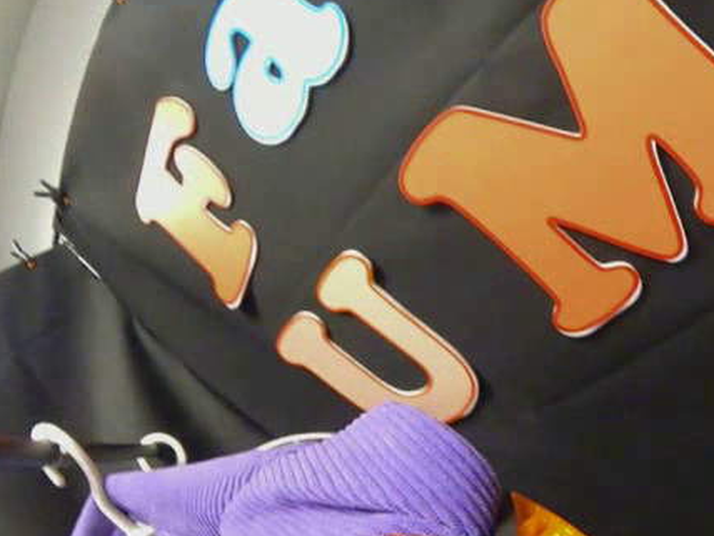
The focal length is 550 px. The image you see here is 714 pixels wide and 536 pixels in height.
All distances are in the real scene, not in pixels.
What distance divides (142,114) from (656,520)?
1.145 meters

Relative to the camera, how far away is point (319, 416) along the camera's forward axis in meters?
0.874

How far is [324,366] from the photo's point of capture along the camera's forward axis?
0.804 metres

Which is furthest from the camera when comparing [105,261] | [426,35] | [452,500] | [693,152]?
[105,261]

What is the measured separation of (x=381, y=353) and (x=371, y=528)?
1.992 feet

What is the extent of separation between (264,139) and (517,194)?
369 mm

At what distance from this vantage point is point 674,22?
36.8cm

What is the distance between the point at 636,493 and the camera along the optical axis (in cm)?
65.1

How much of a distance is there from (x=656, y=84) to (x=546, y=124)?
0.382 ft

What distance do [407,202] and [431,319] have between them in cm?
16.5

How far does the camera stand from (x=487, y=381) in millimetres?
648

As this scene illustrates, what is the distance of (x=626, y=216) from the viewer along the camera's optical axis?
45.9 centimetres

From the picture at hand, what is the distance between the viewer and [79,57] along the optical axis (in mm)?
902

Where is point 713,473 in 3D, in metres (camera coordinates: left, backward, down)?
(-0.476, -0.566, 0.330)

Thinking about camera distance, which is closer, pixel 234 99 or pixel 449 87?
pixel 449 87

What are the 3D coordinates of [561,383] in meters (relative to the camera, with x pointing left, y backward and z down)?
(-0.242, -0.596, 0.160)

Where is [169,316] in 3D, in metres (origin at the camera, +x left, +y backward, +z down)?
(0.350, -0.941, 0.098)

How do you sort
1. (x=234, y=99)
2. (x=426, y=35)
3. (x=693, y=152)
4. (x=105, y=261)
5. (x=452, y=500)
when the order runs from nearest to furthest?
(x=452, y=500) < (x=693, y=152) < (x=426, y=35) < (x=234, y=99) < (x=105, y=261)

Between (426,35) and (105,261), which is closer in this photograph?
(426,35)

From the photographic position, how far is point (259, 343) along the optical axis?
34.10 inches

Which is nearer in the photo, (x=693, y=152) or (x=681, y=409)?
(x=693, y=152)

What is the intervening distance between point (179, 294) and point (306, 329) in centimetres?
27.9

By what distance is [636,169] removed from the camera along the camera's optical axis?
1.437ft
